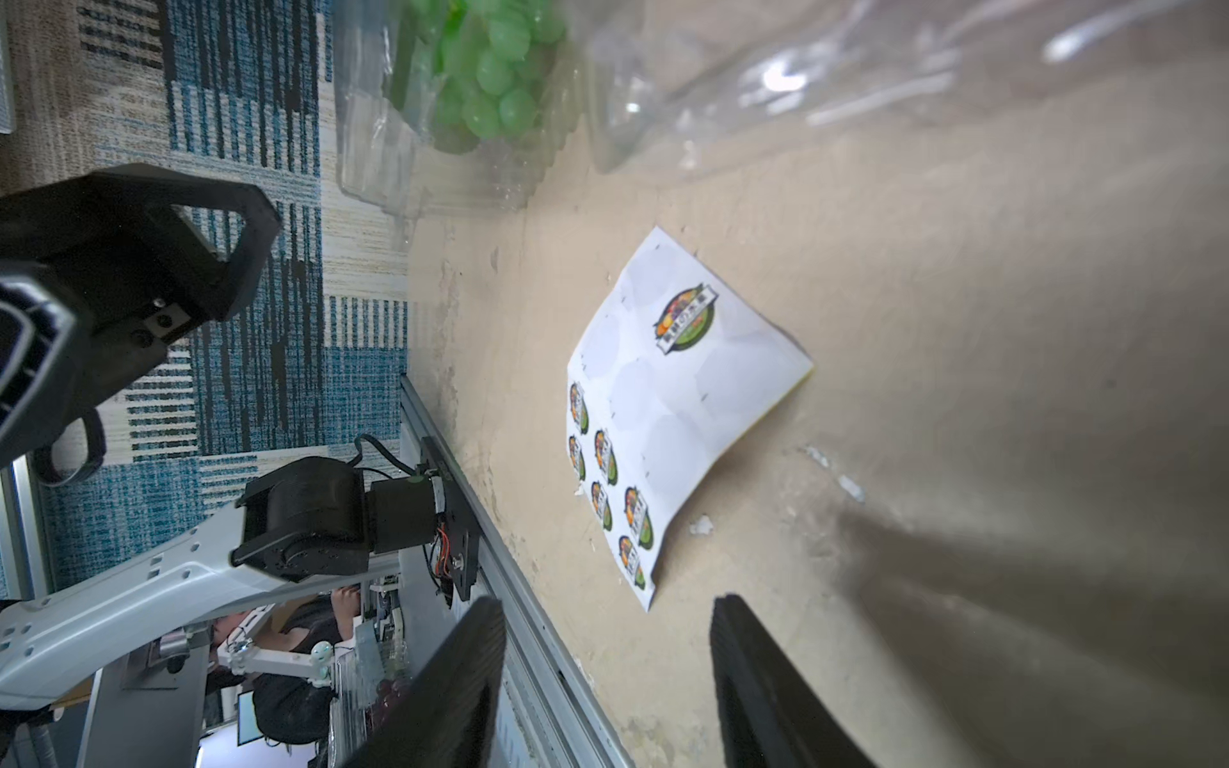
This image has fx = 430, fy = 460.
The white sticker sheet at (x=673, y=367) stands 18 millimetres high.
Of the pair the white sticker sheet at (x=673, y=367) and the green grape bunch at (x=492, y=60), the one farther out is the green grape bunch.
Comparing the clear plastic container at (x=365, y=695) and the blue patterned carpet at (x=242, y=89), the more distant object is the clear plastic container.
